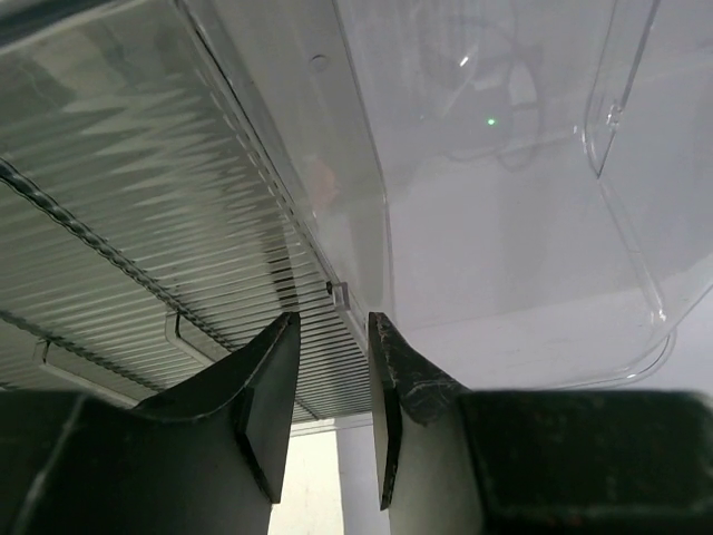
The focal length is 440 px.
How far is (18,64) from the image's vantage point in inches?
3.13

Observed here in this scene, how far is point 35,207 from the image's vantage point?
102 millimetres

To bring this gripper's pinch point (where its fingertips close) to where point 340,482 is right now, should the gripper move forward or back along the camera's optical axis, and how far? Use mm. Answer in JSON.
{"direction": "forward", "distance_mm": 551}

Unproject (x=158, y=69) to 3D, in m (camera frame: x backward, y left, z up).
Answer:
(-0.081, 0.035, 0.038)

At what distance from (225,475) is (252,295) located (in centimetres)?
7.9

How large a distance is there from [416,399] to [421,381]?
0.45 inches

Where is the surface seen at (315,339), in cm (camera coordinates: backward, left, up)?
(-16.7, 1.2, -2.6)

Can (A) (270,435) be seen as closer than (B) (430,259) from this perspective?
Yes

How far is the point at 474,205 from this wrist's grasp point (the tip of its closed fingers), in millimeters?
201

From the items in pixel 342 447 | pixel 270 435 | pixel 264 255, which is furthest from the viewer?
pixel 342 447

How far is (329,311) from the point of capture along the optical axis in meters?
0.148

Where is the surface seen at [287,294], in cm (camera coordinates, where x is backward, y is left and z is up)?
(-13.9, 1.9, -0.7)

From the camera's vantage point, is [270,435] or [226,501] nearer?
[226,501]

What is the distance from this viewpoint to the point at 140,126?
8.9cm

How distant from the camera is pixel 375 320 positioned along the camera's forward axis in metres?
0.131

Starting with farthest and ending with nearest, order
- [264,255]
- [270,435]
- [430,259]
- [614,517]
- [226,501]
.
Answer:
1. [430,259]
2. [264,255]
3. [270,435]
4. [226,501]
5. [614,517]

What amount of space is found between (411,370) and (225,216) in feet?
0.191

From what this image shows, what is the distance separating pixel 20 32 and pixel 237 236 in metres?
0.058

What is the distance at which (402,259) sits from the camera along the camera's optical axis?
1.055 ft

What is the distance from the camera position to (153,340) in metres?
0.153

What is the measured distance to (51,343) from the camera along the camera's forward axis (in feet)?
0.487

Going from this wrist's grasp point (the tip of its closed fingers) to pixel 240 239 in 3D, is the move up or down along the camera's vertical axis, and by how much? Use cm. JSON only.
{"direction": "up", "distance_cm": 2.5}

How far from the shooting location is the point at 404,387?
83 millimetres

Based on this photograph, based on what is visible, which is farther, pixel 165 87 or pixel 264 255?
pixel 264 255

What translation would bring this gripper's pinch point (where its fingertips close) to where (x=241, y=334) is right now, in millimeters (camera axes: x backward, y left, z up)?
(-7, 33, -6)

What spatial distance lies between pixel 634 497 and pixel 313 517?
1.869 ft

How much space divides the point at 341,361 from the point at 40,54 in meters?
0.143
